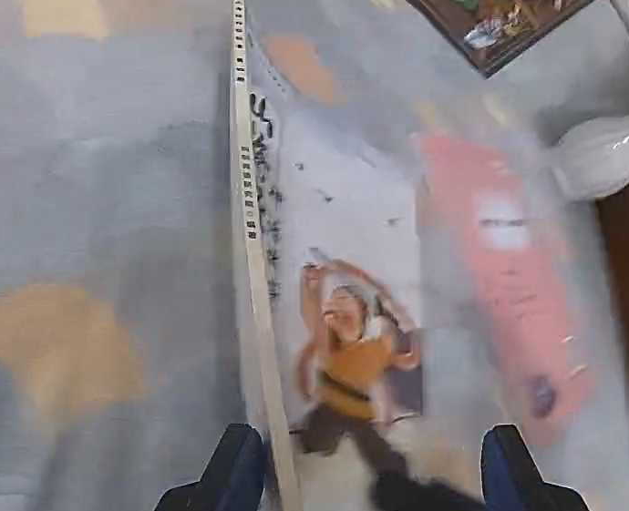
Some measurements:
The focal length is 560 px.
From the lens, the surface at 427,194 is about 14.2 in away.
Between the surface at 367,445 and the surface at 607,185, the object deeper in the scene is the surface at 607,185.
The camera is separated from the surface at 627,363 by 23.3 in.
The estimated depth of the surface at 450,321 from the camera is 12.5 in.
